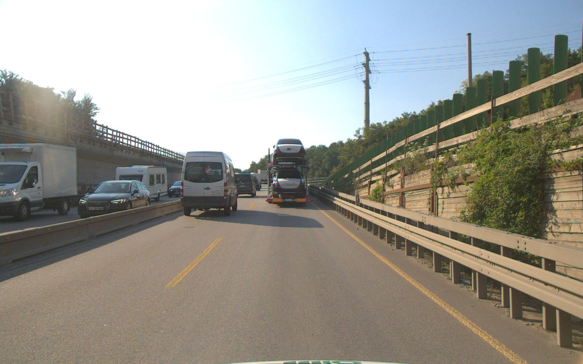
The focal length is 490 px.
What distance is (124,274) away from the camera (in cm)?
816

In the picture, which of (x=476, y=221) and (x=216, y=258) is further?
(x=216, y=258)

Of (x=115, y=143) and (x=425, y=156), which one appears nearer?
(x=425, y=156)

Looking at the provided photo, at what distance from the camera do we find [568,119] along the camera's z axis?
761cm

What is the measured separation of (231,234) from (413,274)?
692 cm

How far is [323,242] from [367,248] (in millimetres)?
1398

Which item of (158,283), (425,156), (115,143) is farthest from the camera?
(115,143)

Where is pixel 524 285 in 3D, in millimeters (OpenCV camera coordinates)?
(2510, 1118, 5379)

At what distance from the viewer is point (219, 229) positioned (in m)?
15.3

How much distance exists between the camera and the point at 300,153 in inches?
1049

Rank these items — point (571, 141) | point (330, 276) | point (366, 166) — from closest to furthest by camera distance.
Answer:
point (571, 141)
point (330, 276)
point (366, 166)

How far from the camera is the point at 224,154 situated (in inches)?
808

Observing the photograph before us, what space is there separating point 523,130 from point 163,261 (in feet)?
23.0

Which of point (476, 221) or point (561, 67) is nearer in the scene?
point (561, 67)

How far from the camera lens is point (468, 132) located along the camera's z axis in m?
11.0

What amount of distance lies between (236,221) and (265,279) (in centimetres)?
1074

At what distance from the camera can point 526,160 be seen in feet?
24.1

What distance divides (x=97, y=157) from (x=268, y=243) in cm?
3444

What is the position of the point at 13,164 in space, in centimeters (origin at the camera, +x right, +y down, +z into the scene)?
(-1068, -53, 1849)

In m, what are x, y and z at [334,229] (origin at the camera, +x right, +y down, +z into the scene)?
(1.24, 1.56, 15.86)

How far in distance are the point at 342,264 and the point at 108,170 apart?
137 ft

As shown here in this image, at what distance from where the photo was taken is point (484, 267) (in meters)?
6.46

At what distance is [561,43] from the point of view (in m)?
7.58
